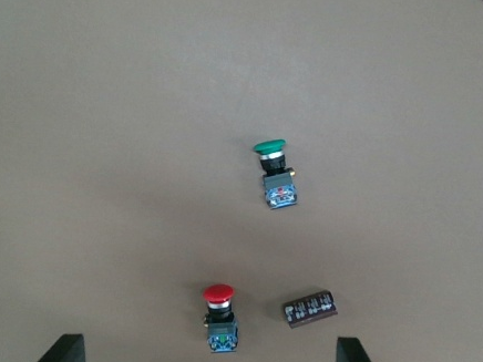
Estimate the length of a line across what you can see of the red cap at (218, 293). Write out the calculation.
Physical span ≈ 3.5 cm
Edges: (204, 296), (232, 291)
Apparent span = √((232 - 204)² + (296 - 291)²) = 28 px
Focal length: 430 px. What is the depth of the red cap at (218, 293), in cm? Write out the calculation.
Distance from the camera = focal length × physical span / apparent span = 430 × 3.5 / 28 = 53.8 cm
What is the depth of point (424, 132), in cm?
51.8
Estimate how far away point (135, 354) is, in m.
0.563
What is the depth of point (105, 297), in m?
0.554
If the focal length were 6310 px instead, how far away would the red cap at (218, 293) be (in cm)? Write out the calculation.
Distance from the camera = focal length × physical span / apparent span = 6310 × 3.5 / 28 = 788.8 cm
